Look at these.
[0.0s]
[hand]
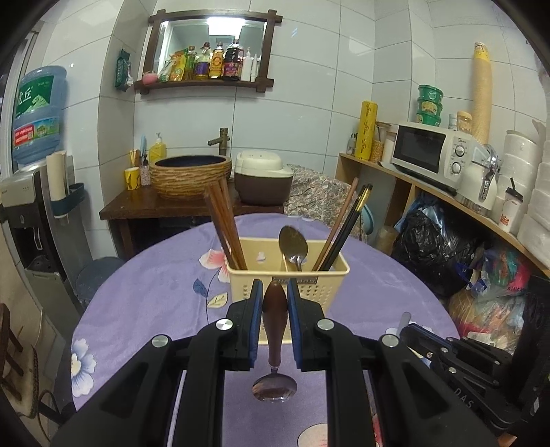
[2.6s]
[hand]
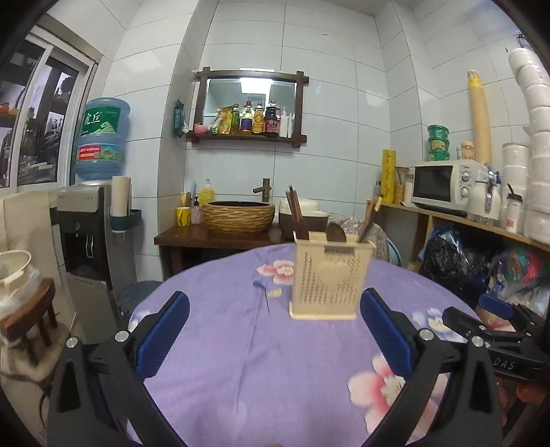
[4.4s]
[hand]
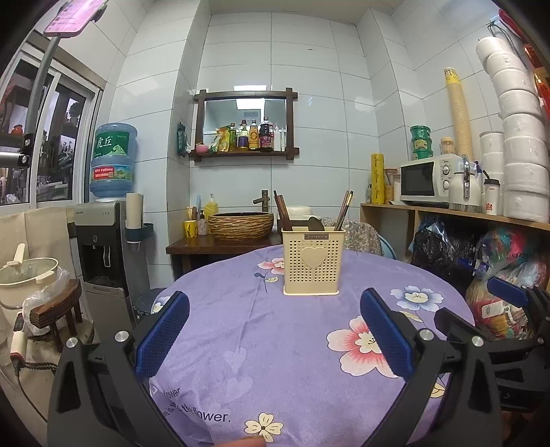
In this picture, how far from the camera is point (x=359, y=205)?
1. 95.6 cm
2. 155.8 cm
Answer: 2
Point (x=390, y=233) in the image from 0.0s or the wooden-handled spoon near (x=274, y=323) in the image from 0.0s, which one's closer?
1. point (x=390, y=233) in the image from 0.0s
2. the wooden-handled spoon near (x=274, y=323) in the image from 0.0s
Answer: 2
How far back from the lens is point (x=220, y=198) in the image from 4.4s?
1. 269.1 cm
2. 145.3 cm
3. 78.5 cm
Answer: 2
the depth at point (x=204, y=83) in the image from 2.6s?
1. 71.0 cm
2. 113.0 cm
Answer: 2
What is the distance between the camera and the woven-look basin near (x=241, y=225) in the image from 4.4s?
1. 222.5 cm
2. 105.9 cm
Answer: 2
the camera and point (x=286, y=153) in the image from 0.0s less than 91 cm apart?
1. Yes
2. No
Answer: 2
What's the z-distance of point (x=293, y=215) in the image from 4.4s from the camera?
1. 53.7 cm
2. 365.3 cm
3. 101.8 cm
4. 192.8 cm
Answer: 3
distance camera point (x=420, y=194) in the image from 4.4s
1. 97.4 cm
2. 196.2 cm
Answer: 1
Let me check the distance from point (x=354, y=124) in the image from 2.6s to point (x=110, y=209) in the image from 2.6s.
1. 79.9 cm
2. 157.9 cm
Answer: 2
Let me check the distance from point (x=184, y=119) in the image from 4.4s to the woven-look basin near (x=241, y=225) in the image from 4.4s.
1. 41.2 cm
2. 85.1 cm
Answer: 2
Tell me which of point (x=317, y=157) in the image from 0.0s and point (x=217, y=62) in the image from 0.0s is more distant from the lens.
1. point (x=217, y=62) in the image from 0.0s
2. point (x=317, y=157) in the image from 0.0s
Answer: 2
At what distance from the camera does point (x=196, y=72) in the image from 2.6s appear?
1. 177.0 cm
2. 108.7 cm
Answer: 2
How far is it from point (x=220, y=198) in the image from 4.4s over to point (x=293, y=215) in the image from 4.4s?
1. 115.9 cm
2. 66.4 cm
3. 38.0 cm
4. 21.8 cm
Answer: 2
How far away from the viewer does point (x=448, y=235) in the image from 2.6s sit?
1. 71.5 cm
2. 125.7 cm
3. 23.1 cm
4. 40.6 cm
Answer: 1
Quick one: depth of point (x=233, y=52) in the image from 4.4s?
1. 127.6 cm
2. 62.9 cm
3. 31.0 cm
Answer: 1
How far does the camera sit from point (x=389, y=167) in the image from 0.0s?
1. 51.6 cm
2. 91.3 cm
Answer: 2
